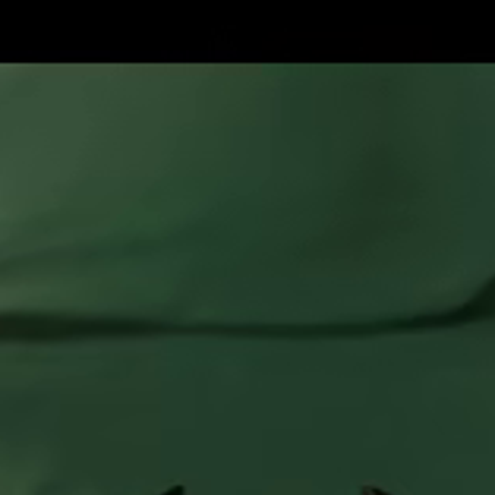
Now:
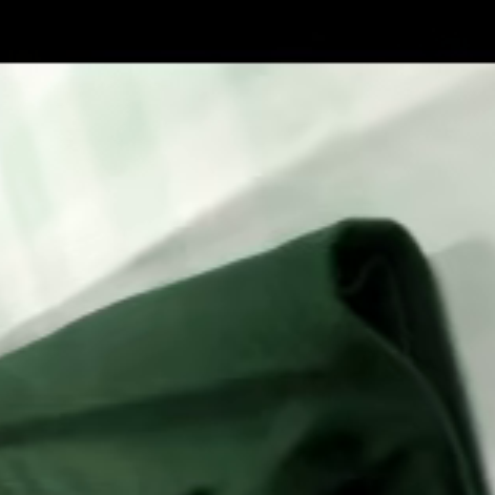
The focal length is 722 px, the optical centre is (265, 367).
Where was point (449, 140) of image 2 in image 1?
out of view
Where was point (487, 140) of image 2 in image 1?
out of view
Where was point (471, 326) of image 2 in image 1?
out of view
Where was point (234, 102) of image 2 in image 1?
out of view
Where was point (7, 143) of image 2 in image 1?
out of view
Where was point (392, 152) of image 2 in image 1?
out of view
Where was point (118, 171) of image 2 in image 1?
out of view
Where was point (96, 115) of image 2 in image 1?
out of view
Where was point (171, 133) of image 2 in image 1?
out of view
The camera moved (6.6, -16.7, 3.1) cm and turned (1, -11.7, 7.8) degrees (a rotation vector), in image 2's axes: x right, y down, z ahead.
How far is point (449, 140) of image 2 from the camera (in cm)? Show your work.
Same point in image 1: out of view, so can't triangulate
Depth by eye ~ 16.5 cm
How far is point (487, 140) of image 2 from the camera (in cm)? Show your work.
Same point in image 1: out of view, so can't triangulate
Depth by eye ~ 15.8 cm
